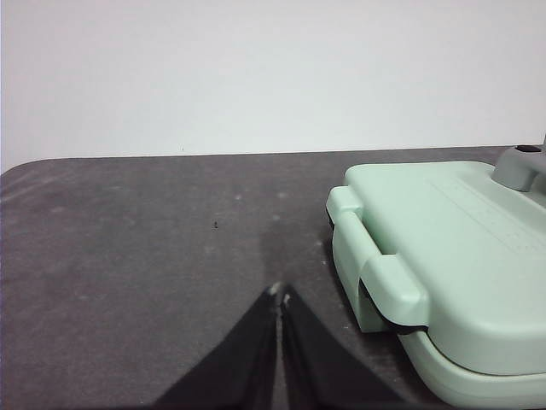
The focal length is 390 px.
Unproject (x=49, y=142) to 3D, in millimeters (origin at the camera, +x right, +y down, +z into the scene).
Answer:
(-395, -109, 670)

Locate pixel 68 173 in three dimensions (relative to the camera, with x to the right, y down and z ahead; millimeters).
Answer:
(-337, -50, 622)

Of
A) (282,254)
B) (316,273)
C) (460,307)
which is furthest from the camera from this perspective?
(282,254)

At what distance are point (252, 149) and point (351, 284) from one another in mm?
456

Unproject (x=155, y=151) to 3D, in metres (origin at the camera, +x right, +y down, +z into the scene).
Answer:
(-0.223, -0.097, 0.699)

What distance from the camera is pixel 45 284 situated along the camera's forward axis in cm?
36.0

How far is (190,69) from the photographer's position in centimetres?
65.1

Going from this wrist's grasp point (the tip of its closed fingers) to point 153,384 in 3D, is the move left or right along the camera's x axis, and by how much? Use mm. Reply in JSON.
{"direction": "left", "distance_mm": 86}

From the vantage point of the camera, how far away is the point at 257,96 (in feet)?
2.24

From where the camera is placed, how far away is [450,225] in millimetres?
291

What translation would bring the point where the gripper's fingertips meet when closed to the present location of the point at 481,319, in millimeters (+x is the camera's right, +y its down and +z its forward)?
(105, 30, 81)

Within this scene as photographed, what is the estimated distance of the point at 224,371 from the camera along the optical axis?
75 mm

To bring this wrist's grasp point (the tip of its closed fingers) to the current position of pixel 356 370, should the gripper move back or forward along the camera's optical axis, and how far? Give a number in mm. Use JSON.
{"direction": "back", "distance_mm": 49}

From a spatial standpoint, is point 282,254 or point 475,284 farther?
point 282,254

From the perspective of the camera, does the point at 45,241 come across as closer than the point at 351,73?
Yes

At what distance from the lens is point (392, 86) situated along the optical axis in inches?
27.84

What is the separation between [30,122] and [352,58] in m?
0.56

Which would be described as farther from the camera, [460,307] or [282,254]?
[282,254]

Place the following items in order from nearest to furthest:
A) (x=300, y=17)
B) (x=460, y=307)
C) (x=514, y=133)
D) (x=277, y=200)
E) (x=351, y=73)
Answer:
(x=460, y=307)
(x=277, y=200)
(x=300, y=17)
(x=351, y=73)
(x=514, y=133)

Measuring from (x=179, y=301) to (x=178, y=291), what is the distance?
1.5 cm

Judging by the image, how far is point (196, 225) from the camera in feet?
1.53

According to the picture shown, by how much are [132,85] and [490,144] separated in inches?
26.98

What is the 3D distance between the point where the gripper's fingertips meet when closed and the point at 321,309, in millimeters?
222

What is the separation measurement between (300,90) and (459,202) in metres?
0.43

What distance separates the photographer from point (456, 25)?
0.68m

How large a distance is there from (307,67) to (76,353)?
1.831ft

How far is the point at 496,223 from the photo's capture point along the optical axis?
0.29 meters
